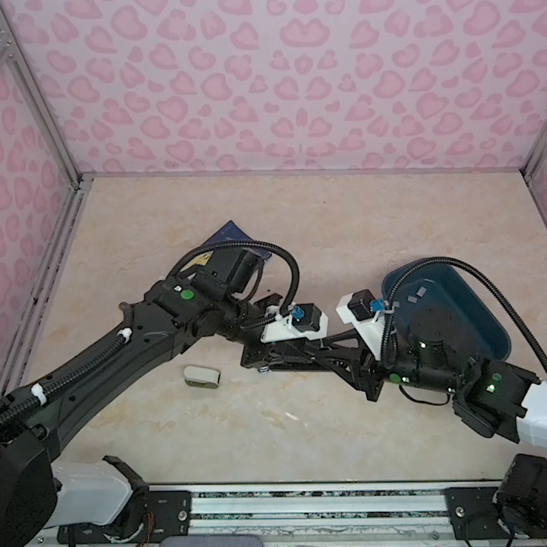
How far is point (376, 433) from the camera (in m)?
0.833
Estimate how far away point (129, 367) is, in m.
0.501
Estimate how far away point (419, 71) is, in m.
1.053
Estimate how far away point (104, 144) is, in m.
1.200
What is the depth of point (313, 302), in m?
0.625
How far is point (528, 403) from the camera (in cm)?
54.5
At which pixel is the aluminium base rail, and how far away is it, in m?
(409, 523), 0.747 m
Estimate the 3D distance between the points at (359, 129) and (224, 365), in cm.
63.5
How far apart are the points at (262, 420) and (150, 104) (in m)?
0.726
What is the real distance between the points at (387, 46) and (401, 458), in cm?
78.9
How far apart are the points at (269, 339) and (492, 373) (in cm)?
28.7
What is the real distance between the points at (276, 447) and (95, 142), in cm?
82.3
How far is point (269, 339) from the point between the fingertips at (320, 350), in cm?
10.8
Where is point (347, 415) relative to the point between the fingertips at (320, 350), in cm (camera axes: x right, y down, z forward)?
5.9, 14.9, 11.8
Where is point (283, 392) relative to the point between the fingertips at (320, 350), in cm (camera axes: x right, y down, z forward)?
-5.4, 12.1, 15.1
